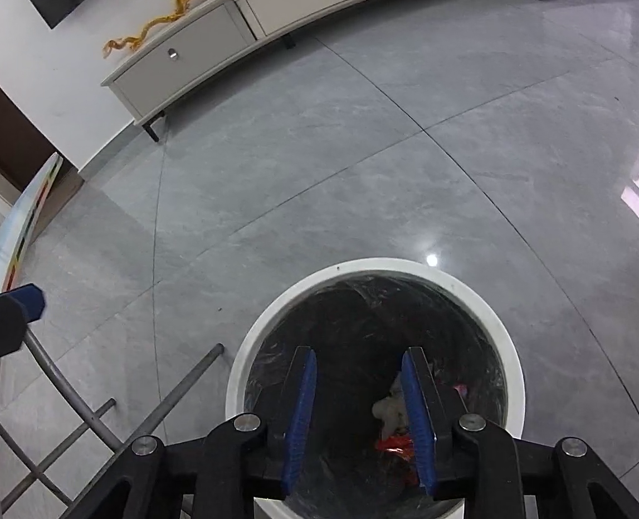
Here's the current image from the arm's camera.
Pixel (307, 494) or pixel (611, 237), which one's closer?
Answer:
pixel (307, 494)
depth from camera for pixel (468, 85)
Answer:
77.4 cm
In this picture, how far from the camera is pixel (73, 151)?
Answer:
152.8 cm
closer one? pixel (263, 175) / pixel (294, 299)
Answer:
pixel (294, 299)
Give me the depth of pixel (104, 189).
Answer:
143.6 cm
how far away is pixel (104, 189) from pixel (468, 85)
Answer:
160.4 cm
